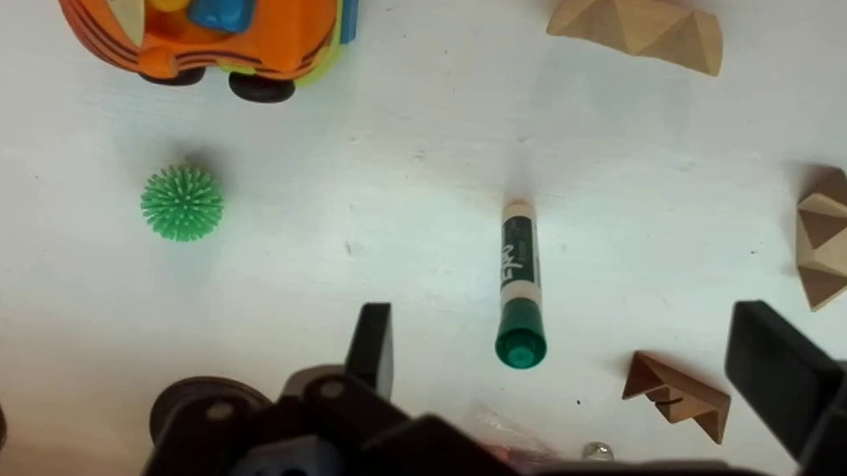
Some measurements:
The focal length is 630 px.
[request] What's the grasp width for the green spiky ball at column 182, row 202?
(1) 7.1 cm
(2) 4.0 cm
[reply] 2
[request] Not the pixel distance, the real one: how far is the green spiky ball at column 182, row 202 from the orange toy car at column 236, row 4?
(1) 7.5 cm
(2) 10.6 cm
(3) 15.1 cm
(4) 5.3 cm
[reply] 2
